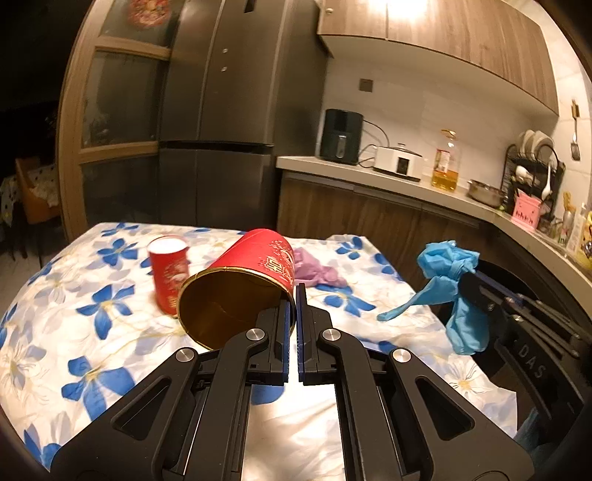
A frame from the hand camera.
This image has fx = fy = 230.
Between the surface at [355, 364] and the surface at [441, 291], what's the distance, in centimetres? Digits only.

12.3

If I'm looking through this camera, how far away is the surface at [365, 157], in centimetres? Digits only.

125.1

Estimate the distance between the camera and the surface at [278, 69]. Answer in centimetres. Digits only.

71.1

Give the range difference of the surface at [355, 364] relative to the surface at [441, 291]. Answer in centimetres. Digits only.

-7.9

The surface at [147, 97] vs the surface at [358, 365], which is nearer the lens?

surface at [358, 365]

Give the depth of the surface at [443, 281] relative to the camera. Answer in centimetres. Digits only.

14.1

